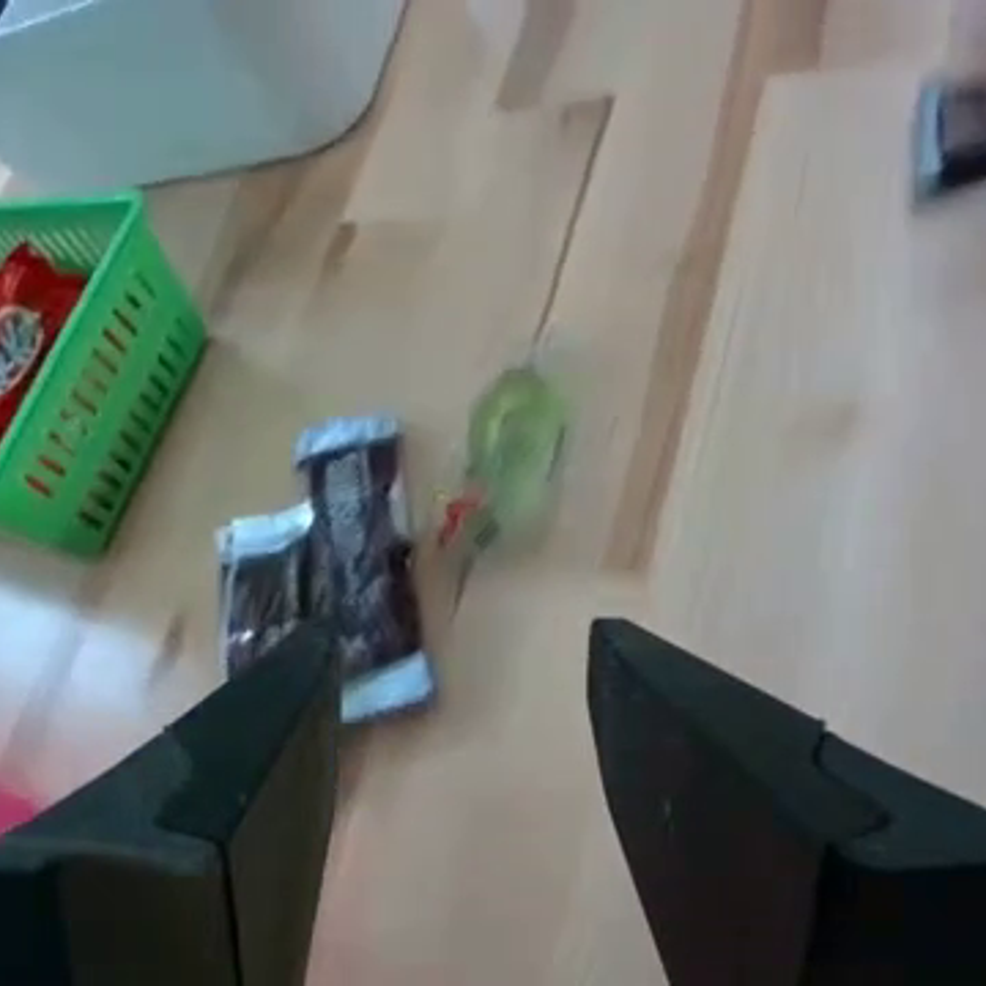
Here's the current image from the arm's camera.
Along where the gripper points, the separation between its tips and the dark brown candy bar at <351, 450> is 13.5 cm.
Relative to my fingers, the dark brown candy bar at <351, 450> is on my left.
